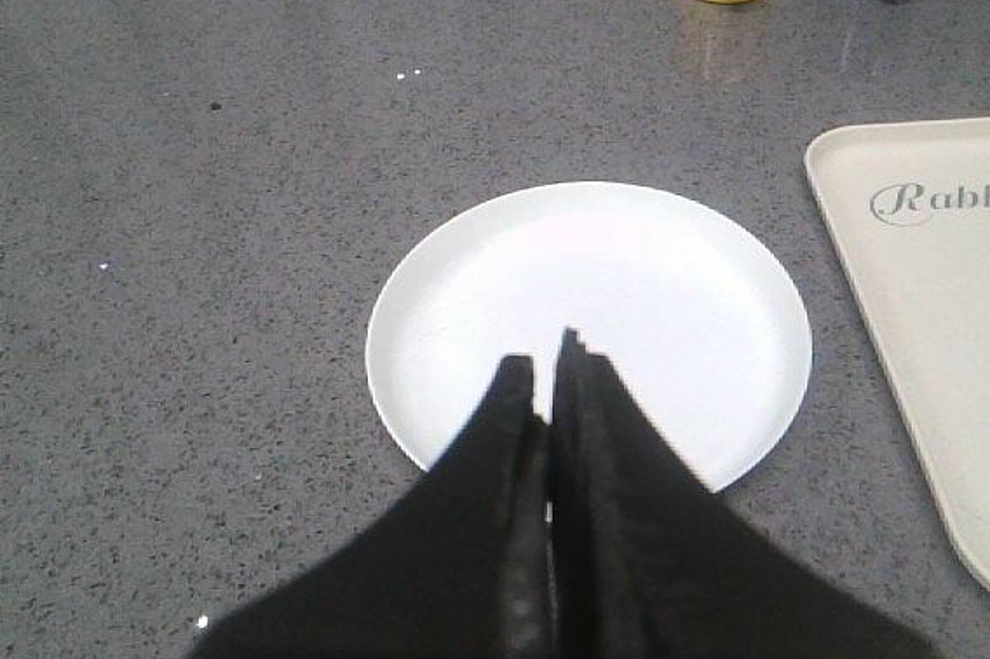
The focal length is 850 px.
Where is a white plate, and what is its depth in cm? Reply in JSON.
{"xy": [668, 290], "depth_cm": 40.0}
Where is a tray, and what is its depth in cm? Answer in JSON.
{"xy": [973, 225], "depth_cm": 41.6}
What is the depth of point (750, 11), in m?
0.601
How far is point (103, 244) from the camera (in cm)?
44.4
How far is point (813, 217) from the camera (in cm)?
43.5
